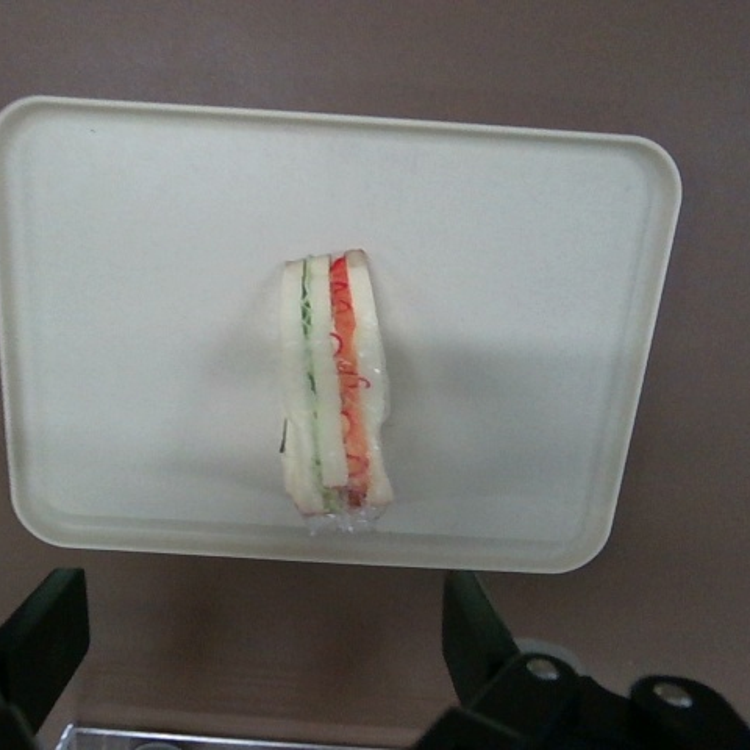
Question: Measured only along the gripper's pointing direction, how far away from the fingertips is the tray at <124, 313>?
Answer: About 20.3 cm.

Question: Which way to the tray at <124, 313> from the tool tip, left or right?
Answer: Left.

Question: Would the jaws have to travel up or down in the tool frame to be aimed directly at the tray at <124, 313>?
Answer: Up.

